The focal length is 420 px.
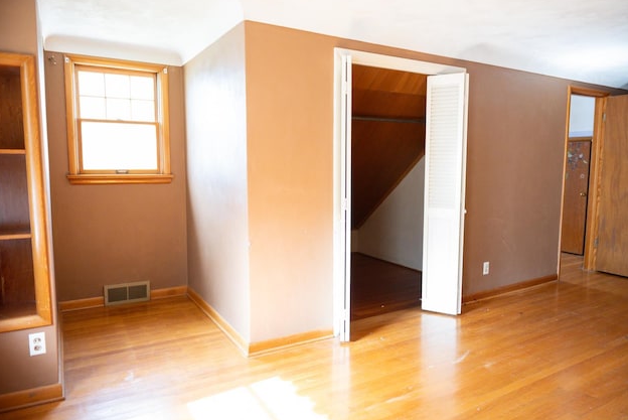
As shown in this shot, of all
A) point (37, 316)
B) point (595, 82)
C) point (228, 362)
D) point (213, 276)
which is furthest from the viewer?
point (595, 82)

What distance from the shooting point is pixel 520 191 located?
14.2 feet

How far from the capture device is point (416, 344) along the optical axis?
3116 mm

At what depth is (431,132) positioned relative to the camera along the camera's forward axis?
363cm

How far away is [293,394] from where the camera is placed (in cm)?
245

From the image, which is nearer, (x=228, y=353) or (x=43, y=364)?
(x=43, y=364)

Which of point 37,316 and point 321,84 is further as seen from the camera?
point 321,84

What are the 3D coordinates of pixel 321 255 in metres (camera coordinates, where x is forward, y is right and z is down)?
(3.14, 0.06, 0.33)

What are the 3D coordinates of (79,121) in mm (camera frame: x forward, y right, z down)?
(3750, -2070, -780)

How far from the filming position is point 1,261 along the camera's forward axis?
2.44 meters

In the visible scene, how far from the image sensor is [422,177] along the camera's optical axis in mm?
5215

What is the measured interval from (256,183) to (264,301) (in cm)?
82

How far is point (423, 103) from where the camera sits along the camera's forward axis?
4242 millimetres

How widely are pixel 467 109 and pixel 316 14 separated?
5.15 ft

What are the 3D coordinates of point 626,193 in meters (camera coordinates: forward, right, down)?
(4.91, 3.62, -0.19)

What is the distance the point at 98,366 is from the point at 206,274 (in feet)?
3.83

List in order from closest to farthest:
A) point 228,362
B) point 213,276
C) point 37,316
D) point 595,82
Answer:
point 37,316 < point 228,362 < point 213,276 < point 595,82

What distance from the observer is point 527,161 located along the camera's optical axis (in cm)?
435

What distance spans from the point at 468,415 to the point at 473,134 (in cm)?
252

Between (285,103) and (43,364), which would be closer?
(43,364)

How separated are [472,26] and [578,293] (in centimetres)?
294

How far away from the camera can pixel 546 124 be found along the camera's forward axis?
4447 mm

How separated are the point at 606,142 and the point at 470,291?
8.87ft
